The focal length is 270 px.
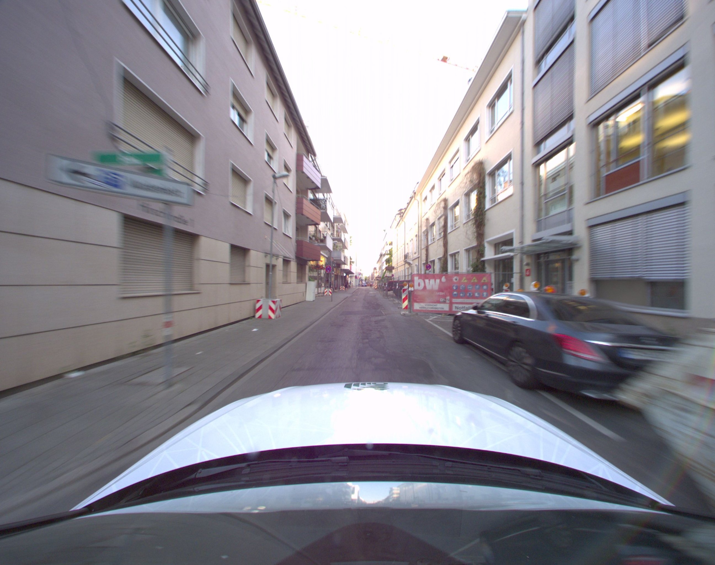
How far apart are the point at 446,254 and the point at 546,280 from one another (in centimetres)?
1267

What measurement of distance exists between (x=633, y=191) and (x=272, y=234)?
42.5 feet

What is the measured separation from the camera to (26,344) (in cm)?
363

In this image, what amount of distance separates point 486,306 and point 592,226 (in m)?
5.55

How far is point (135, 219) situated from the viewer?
18.4ft

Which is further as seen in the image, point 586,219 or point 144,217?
point 586,219

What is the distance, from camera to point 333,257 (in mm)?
35459

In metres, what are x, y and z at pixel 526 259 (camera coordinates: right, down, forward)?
(7.10, -0.90, 11.57)

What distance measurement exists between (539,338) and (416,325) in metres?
6.07

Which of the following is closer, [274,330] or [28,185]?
[28,185]

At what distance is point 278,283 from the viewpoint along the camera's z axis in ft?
46.3

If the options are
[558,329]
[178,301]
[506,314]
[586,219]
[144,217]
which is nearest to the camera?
[558,329]

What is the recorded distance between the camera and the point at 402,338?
7.32 metres

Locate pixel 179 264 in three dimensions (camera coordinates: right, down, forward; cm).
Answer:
(-475, -43, 693)

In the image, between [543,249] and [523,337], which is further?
[543,249]

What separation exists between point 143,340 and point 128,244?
6.49 ft

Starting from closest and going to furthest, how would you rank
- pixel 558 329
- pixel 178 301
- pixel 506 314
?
pixel 558 329
pixel 506 314
pixel 178 301

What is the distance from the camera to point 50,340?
12.9ft

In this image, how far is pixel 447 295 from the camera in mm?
12087

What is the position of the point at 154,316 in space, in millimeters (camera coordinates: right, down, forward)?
(-4552, 760, 5862)

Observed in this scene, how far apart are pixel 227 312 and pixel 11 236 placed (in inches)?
222

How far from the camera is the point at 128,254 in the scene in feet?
17.8

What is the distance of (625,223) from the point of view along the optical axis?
723 centimetres
